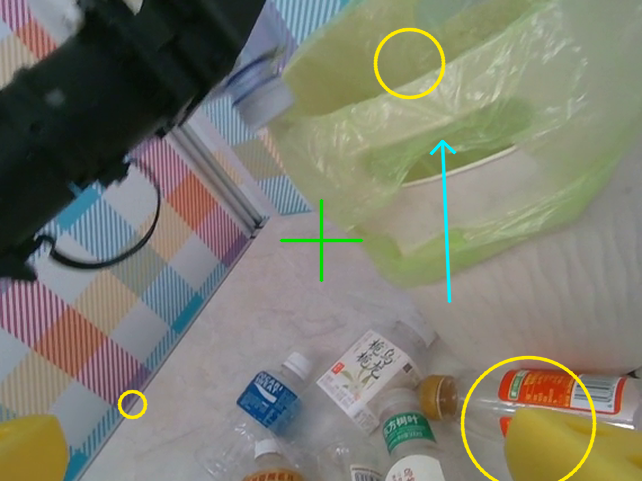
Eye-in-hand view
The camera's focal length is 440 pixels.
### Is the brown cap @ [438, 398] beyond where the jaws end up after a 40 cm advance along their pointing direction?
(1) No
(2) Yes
(1) No

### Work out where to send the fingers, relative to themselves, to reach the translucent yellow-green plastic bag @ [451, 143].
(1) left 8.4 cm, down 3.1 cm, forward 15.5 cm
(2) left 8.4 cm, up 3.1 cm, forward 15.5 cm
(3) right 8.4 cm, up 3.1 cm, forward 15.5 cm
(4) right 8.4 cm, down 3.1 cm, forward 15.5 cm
(3) right 8.4 cm, up 3.1 cm, forward 15.5 cm

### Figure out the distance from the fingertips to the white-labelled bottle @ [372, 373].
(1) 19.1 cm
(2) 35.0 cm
(2) 35.0 cm

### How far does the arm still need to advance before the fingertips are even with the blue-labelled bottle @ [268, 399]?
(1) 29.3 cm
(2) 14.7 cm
(1) 29.3 cm

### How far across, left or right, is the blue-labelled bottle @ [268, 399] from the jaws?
left 1.1 cm

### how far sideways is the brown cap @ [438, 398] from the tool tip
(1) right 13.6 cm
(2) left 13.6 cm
(1) right 13.6 cm

